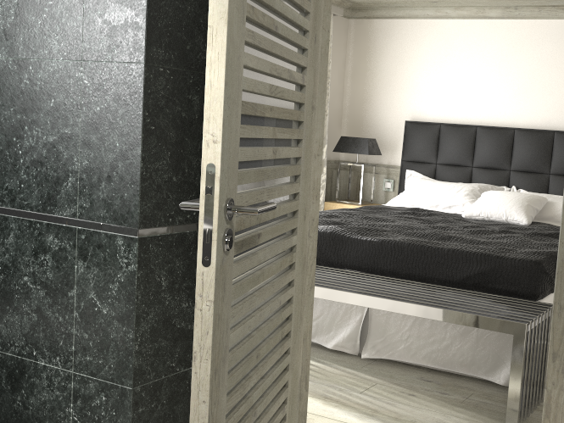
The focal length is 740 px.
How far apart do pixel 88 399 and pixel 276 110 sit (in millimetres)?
1250

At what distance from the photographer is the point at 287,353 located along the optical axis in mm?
2867

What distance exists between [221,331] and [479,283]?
8.78 ft

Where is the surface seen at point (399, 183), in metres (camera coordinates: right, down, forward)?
(1.23, -0.30, 7.73)

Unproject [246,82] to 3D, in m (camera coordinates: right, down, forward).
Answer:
(-0.09, -0.36, 2.09)

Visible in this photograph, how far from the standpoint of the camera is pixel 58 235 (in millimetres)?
2830

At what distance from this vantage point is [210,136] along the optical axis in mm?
1954

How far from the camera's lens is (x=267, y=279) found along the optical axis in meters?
2.55

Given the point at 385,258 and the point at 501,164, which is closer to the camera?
the point at 385,258

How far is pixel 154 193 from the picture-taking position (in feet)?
8.69

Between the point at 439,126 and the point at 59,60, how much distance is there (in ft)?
17.3

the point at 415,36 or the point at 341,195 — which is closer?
the point at 415,36

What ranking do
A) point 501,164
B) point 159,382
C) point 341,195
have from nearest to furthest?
point 159,382
point 501,164
point 341,195

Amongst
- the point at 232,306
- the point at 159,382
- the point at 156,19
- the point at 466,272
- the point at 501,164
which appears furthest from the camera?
the point at 501,164

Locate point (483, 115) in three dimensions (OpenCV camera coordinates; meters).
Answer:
(2.02, -0.97, 7.27)

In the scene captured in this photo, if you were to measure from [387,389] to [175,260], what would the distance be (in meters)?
1.95

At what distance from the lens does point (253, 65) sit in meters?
2.14

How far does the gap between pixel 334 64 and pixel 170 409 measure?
18.8ft

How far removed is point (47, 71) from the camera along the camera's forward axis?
9.22 ft

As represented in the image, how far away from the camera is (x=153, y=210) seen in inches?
104

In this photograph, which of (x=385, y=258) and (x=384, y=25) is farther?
(x=384, y=25)

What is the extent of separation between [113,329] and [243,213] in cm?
92

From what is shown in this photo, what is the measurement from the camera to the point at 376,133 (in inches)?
314
